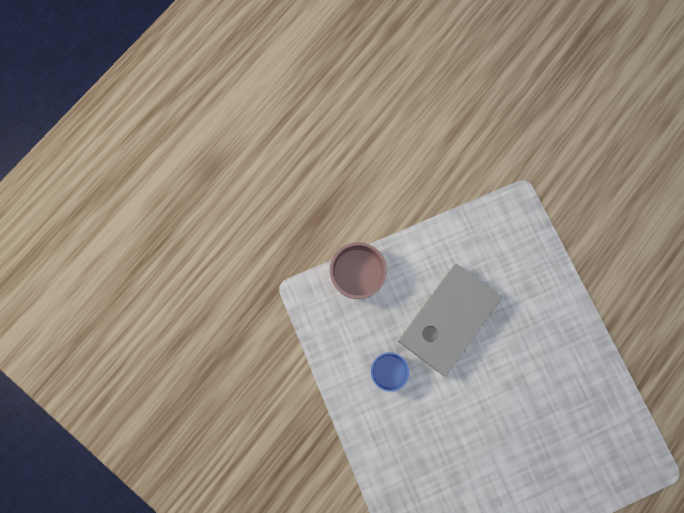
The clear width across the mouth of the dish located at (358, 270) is 5 centimetres.
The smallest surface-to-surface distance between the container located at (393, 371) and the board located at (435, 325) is 1 centimetre.
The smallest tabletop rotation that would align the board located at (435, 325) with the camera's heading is 39°.
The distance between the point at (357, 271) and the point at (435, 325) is 9 centimetres.
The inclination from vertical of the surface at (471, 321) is 90°.
